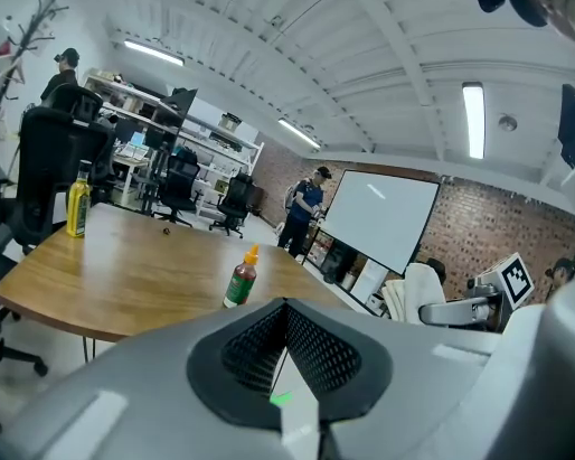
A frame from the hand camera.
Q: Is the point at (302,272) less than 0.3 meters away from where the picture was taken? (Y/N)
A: N
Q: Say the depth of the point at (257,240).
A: 3.47 meters
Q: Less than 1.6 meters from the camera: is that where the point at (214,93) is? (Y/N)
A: N
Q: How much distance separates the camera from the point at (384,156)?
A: 3.06 meters
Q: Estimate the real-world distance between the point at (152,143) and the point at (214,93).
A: 2.31 meters
